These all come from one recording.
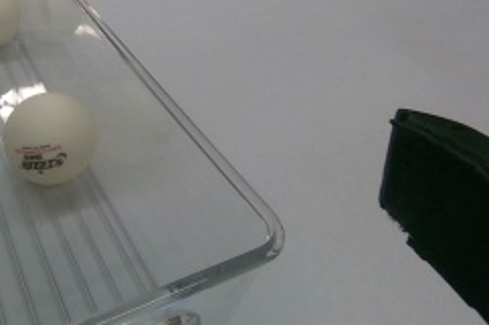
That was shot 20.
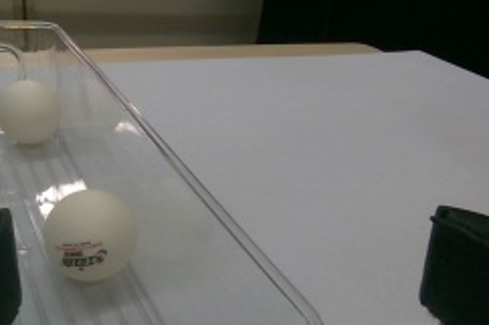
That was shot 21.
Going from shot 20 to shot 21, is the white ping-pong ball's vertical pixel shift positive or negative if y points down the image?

positive

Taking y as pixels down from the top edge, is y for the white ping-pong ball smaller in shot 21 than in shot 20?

no

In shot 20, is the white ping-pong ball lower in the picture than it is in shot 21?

no

